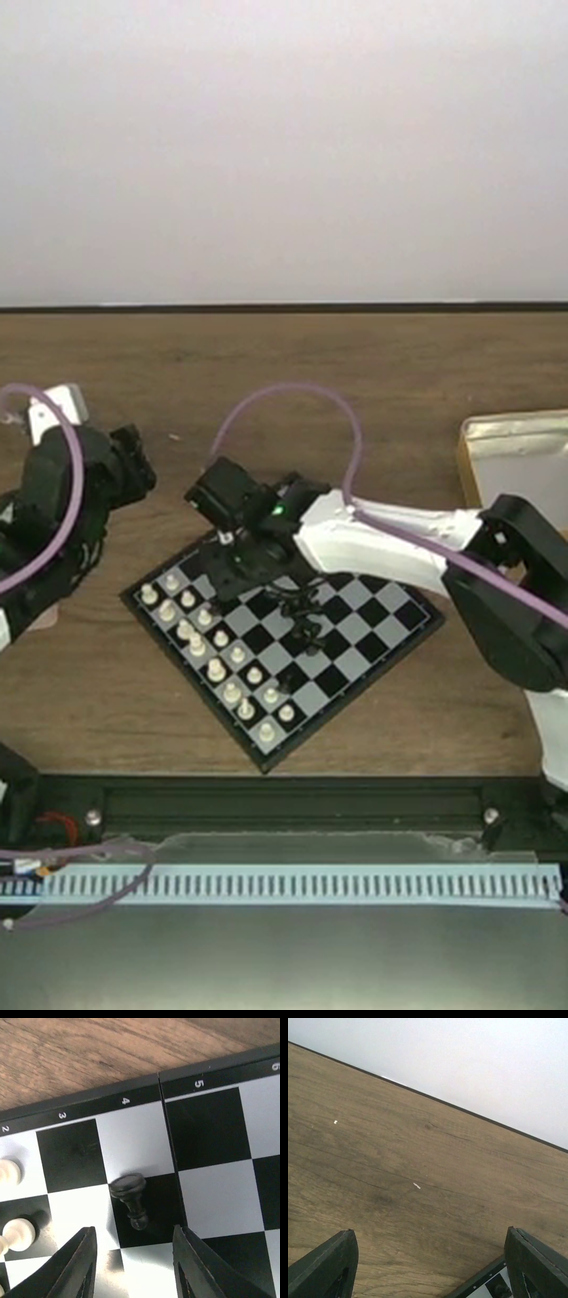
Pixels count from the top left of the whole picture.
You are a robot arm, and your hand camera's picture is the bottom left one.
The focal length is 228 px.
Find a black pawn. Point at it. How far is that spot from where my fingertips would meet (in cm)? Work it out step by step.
Where the fingertips would meet: pixel (134, 1240), depth ≈ 9.5 cm
Black pawn: pixel (130, 1200), depth ≈ 10.4 cm
Ahead = object depth - fingertip depth = 10.4 - 9.5 = 0.9 cm
Right of the fingertips ≈ -0.1 cm
Down from the fingertips ≈ -1.5 cm
Total distance = √(ahead² + right² + down²) = √(0.9² + (-0.1)² + (-1.5)²) = 1.8 cm
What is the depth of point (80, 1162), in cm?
11.0
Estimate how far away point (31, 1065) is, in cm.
12.9
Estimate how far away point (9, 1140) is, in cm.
11.6
